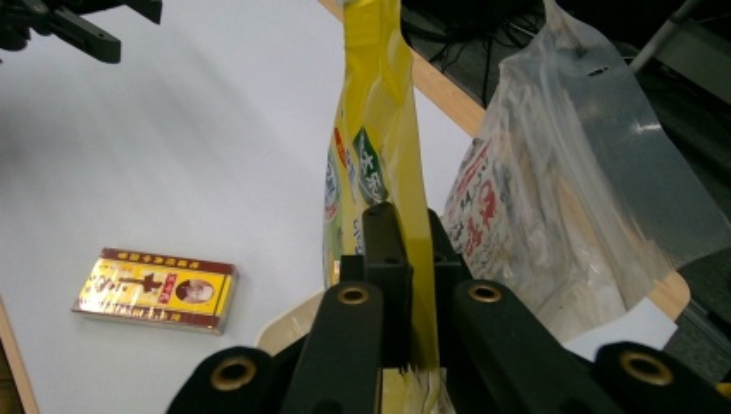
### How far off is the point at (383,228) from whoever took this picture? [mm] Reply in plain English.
From the viewpoint of this photo, the point at (383,228) is 93mm away.

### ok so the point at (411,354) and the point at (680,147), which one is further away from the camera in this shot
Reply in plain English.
From the camera's viewpoint, the farther of the point at (411,354) and the point at (680,147) is the point at (680,147).

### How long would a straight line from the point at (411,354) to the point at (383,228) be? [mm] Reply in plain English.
The real-world distance between the point at (411,354) and the point at (383,228) is approximately 30mm.

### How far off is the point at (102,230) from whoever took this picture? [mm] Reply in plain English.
The point at (102,230) is at a depth of 370mm.

